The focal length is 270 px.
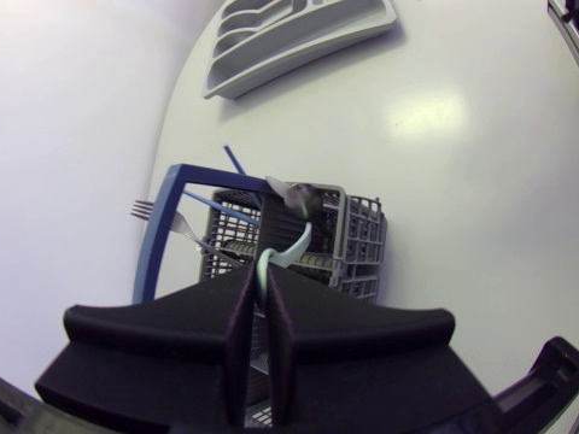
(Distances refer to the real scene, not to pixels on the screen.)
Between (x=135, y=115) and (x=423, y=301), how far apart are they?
2.490 ft

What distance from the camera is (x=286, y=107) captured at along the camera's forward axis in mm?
397

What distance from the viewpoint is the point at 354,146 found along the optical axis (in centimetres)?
31.9

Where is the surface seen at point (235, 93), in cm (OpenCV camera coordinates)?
(-9.4, -22.5, 45.4)

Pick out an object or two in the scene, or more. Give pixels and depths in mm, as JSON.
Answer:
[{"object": "grey basket", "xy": [368, 235], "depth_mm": 218}, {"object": "organizer", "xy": [299, 35], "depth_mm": 387}]

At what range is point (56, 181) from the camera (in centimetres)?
45.6

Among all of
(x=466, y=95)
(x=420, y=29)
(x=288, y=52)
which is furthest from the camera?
(x=288, y=52)

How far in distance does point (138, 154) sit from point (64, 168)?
8.25 inches

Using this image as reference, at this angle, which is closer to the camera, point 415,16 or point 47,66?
point 415,16

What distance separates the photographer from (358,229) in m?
0.205

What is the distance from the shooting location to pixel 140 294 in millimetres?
143

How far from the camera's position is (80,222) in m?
0.509

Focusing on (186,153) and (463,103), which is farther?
(186,153)

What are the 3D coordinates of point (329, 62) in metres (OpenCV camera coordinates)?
(0.066, -0.228, 0.358)

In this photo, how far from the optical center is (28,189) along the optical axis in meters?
0.396

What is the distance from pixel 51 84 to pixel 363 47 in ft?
2.264

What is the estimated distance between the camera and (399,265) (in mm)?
266

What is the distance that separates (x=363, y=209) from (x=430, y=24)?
0.285m
